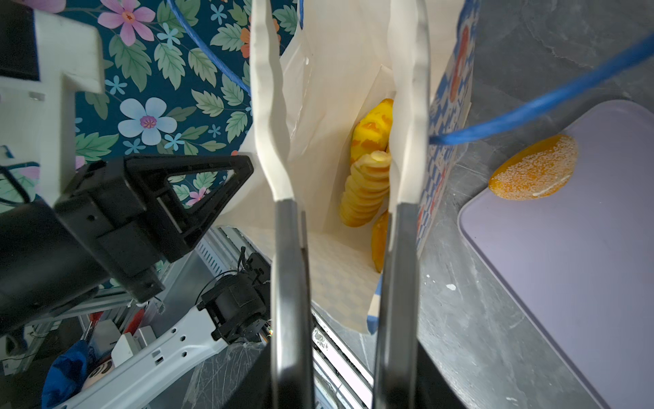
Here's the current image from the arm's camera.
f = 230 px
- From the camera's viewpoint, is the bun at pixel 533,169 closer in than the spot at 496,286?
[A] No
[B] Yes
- B
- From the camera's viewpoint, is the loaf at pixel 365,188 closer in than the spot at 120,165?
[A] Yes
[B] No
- B
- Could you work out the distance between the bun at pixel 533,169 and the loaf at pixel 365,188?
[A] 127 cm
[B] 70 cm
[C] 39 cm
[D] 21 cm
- D
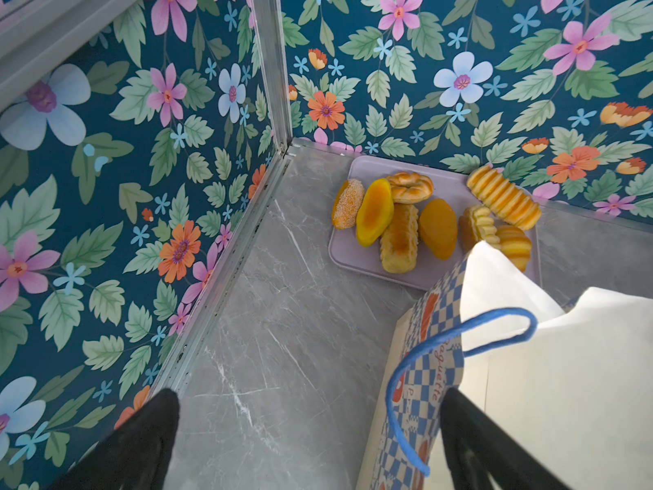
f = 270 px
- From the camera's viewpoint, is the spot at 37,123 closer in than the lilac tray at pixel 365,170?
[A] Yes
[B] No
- A
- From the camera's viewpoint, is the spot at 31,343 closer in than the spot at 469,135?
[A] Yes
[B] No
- A
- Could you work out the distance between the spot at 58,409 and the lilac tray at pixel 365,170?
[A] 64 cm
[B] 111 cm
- A
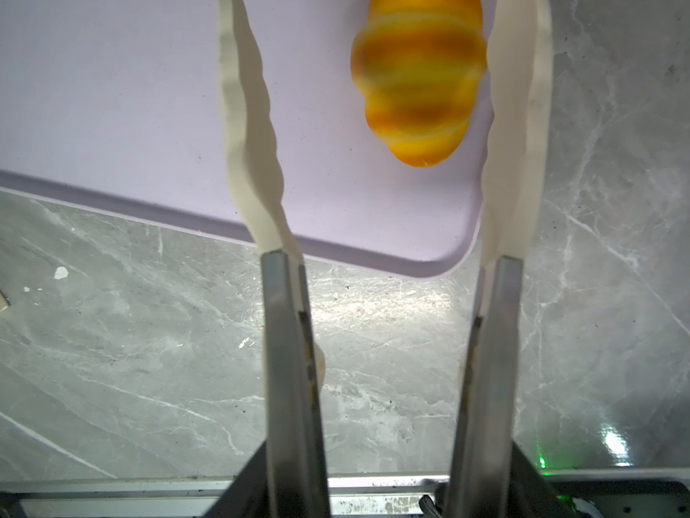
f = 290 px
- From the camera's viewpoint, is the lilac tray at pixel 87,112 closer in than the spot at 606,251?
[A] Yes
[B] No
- B
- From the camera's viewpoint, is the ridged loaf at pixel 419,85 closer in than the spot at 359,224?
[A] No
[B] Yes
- B
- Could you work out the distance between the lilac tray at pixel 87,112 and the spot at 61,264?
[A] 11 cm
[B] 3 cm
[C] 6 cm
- A
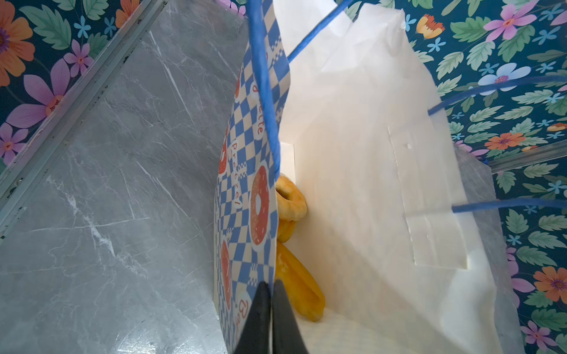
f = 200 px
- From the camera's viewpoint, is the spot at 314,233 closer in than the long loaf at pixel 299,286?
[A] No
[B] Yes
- A
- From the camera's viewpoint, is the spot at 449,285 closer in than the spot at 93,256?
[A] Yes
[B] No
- A
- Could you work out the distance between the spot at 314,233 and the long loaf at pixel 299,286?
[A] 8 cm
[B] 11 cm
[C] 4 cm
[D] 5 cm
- A
